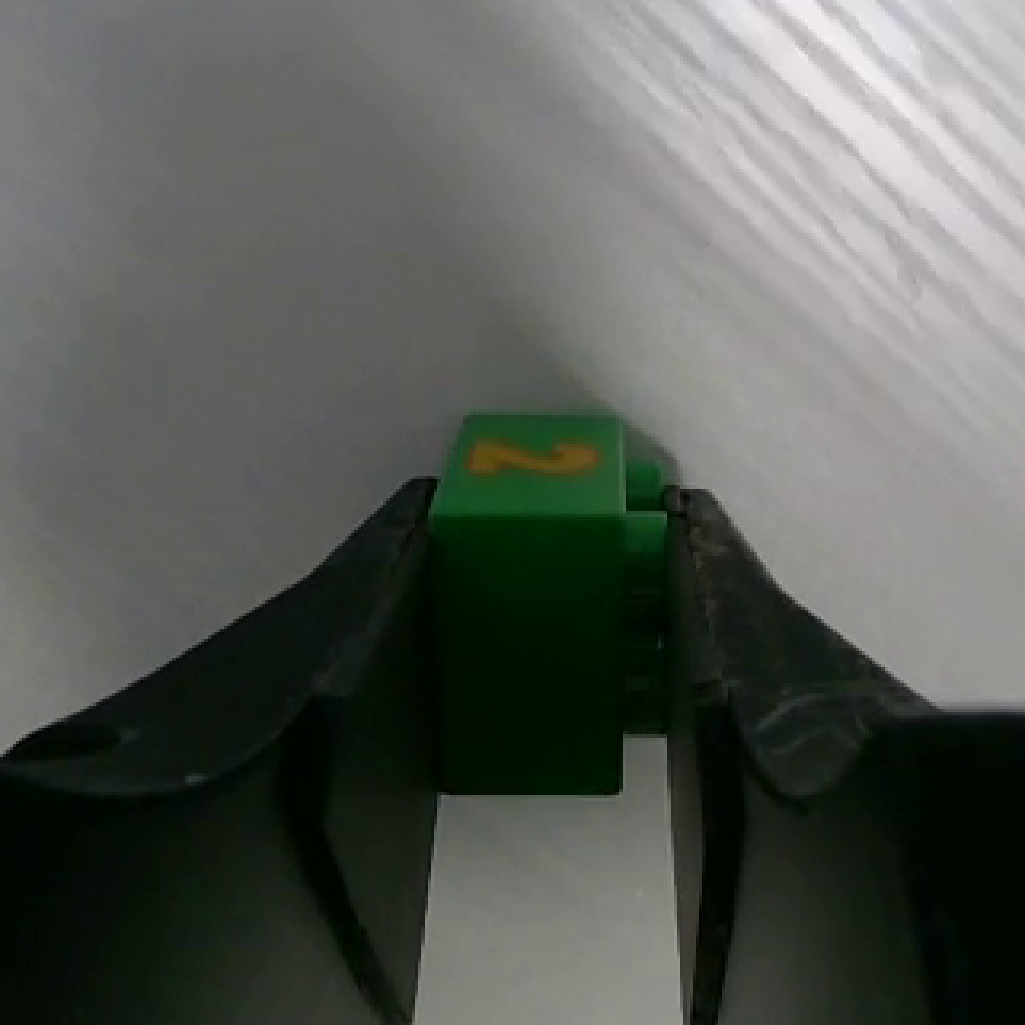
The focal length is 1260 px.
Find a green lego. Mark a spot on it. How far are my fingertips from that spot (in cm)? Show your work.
Where the fingertips would meet: pixel (560, 514), depth: about 14.9 cm
Green lego: pixel (547, 560), depth: about 12.2 cm
Ahead = object depth - fingertip depth = 12.2 - 14.9 = -2.7 cm
Right of the fingertips: about 0.0 cm
Down from the fingertips: about 0.1 cm
Straight-line distance = sqrt(ahead^2 + right^2 + down^2) = sqrt((-2.7)^2 + 0.0^2 + 0.1^2) = 2.7 cm
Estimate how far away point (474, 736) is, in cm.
12.6
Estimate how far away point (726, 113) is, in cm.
14.3
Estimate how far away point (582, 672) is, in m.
0.125
